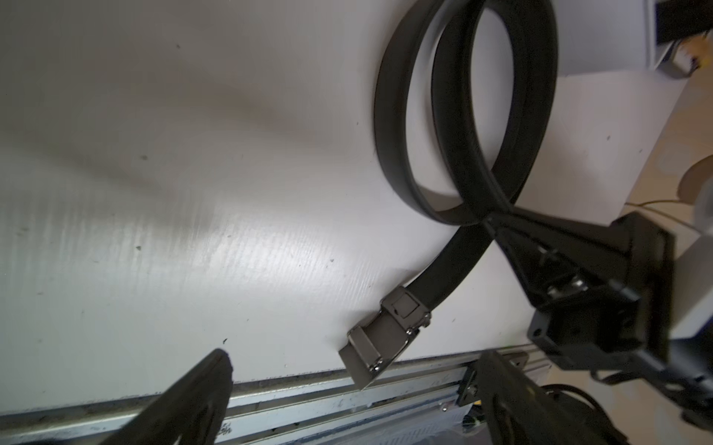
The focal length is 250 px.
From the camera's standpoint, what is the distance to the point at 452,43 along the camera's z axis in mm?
168

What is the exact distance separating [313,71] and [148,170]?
98 millimetres

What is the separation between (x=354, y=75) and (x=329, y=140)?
0.132 ft

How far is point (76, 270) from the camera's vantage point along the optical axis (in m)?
0.119

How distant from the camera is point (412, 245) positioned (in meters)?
0.229

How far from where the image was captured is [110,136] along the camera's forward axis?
4.34 inches

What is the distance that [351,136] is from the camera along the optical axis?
0.547 feet

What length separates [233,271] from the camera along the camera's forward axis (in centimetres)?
15.6

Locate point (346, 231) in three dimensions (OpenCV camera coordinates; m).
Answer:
(-0.007, 0.007, 0.188)

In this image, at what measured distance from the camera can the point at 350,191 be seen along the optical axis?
179 mm

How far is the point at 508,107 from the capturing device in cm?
23.6

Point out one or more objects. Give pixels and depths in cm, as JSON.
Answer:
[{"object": "belt", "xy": [392, 127], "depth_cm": 16.2}, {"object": "buckle", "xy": [385, 338], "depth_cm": 21.7}]

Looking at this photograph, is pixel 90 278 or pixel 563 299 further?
pixel 563 299

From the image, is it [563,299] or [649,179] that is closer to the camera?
[563,299]

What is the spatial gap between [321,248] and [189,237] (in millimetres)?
81

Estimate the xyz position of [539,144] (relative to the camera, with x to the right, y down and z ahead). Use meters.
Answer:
(0.178, -0.070, 0.240)

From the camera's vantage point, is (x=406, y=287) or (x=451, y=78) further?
(x=406, y=287)

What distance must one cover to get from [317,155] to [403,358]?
234mm
